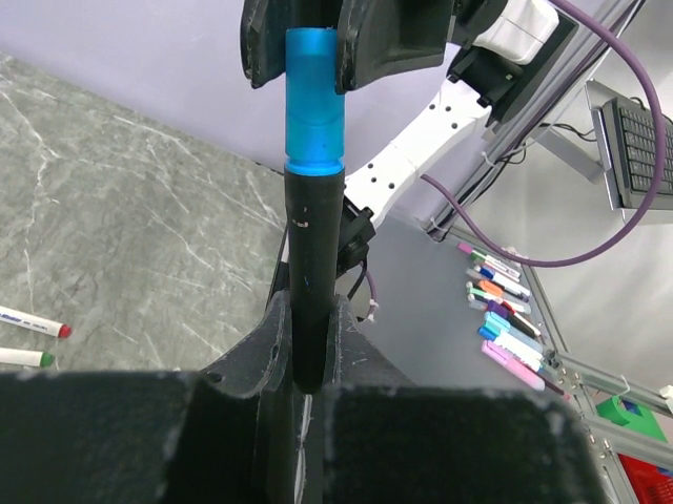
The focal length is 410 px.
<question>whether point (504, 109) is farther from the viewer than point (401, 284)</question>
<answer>nope</answer>
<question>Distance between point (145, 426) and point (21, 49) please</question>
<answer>88.2 cm</answer>
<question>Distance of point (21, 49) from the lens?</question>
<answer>67.1 cm</answer>
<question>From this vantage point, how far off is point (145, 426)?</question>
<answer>3.5 cm</answer>
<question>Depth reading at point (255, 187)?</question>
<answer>68.7 cm</answer>
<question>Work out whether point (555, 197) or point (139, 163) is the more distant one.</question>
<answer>point (555, 197)</answer>
